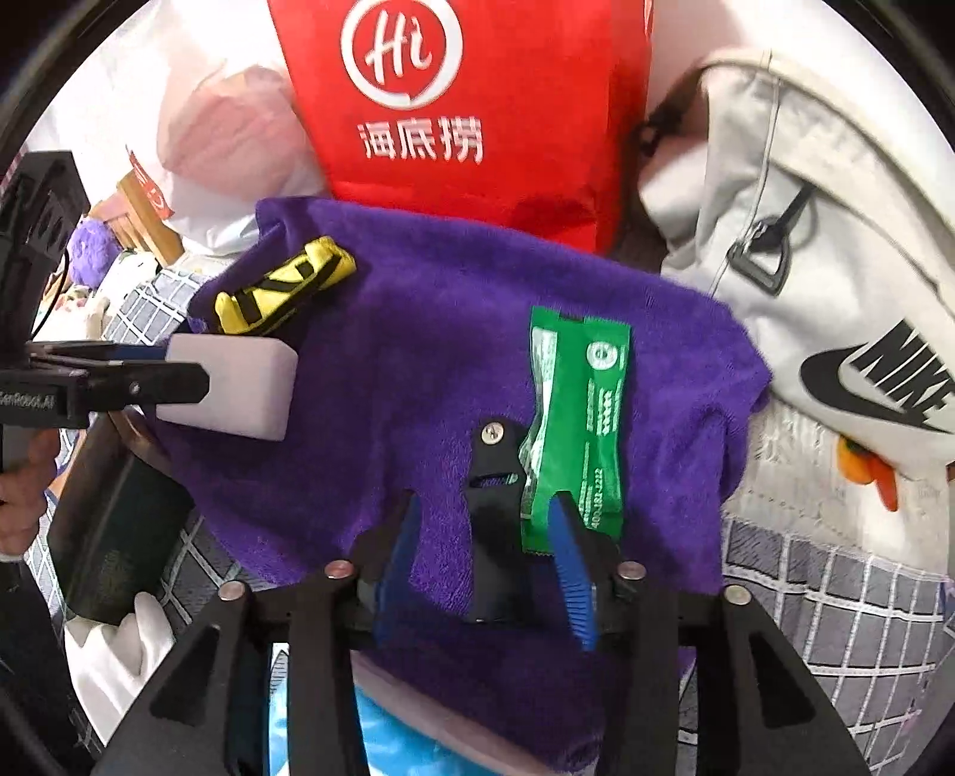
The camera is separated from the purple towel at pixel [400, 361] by 19.5 centimeters.
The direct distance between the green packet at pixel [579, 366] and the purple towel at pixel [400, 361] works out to 9.4 centimeters.
